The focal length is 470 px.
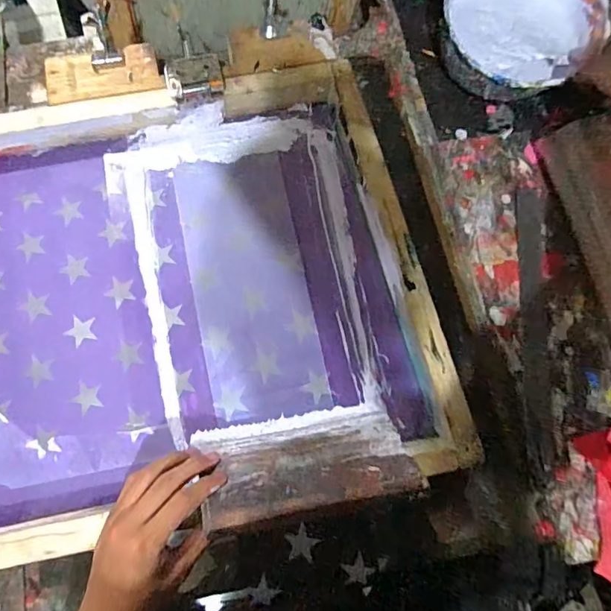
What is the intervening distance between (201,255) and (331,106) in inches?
9.20

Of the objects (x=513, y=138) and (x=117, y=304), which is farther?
(x=513, y=138)

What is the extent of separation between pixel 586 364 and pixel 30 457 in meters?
0.564

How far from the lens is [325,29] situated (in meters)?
0.548

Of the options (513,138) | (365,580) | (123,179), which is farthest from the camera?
(513,138)

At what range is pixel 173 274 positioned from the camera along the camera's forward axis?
1.625 feet

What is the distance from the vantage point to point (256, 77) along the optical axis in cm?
52.5

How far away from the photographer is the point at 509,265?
55.4cm

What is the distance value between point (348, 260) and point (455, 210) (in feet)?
0.459

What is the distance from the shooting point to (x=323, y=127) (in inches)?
22.14

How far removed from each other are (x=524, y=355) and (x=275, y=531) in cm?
30.7

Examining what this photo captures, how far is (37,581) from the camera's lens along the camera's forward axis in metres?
0.414

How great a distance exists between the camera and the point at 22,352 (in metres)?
0.452

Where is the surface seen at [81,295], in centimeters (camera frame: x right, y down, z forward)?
(-24.2, -1.2, 47.5)

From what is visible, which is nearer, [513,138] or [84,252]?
[84,252]

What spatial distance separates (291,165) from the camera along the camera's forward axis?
540 mm

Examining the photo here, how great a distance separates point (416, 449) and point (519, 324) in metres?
0.183

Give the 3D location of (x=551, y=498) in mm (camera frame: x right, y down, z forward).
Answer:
(226, 181, 499)

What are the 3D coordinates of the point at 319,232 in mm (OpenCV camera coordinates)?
(10, -83, 526)

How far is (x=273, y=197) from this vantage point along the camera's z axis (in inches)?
20.77

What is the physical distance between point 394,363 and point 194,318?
0.213 meters

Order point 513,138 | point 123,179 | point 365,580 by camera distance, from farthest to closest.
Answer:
1. point 513,138
2. point 123,179
3. point 365,580

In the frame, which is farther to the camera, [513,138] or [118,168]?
[513,138]
